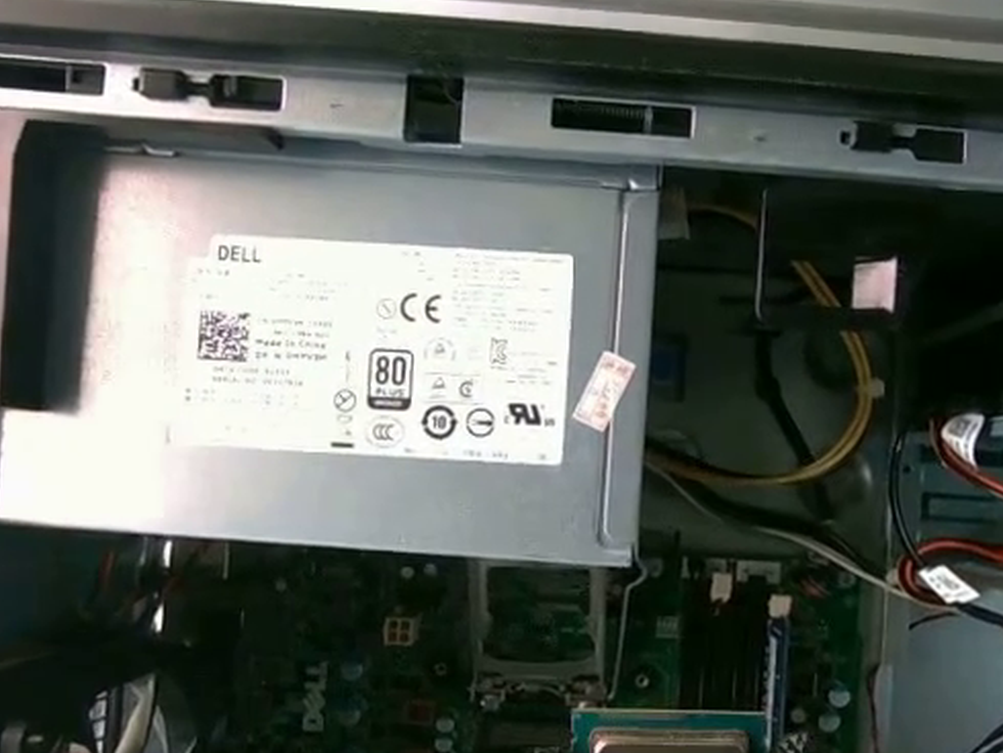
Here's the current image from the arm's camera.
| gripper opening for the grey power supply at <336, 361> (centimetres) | 7.8 |
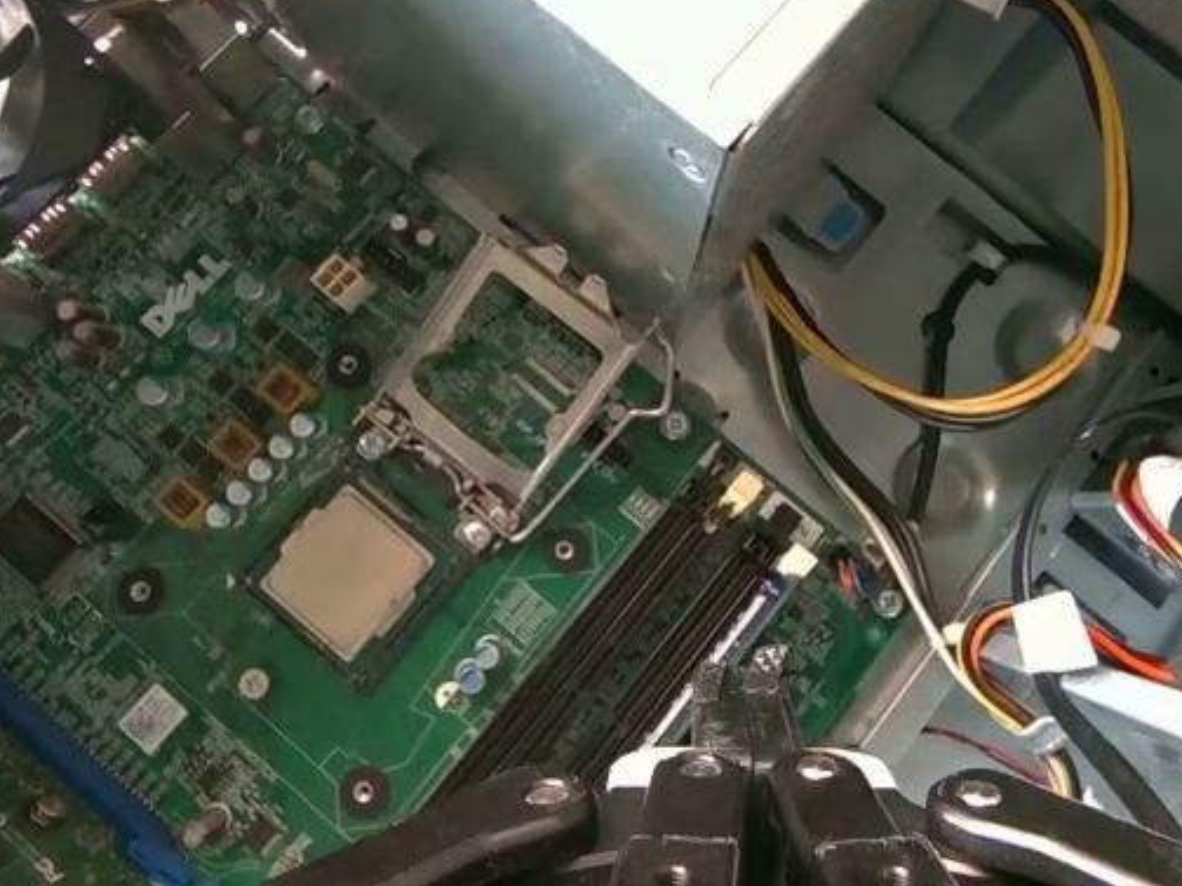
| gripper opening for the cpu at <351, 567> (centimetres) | 3.4 |
